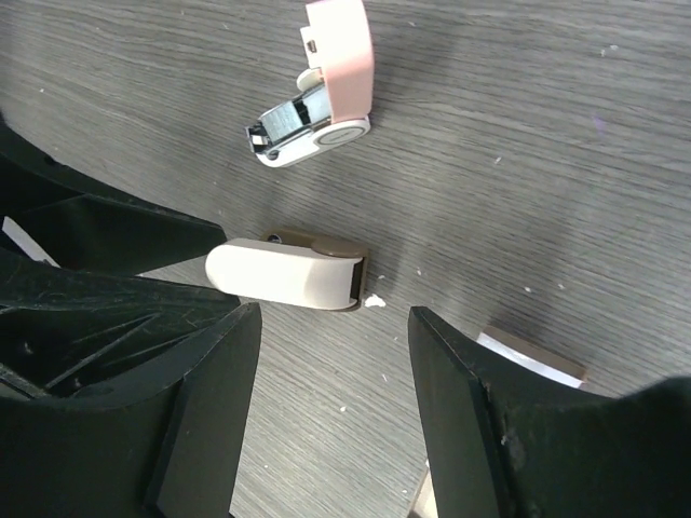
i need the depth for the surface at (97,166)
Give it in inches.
11.9 in.

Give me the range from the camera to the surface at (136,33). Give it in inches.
10.2 in.

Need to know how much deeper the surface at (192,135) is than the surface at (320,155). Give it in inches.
1.7 in.

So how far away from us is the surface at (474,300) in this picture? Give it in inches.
6.9 in.

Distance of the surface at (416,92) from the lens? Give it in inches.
6.9 in.

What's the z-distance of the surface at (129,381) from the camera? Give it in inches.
3.2 in.

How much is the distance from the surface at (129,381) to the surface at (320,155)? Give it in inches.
5.8 in.

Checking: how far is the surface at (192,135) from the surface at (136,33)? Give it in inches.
3.1 in.

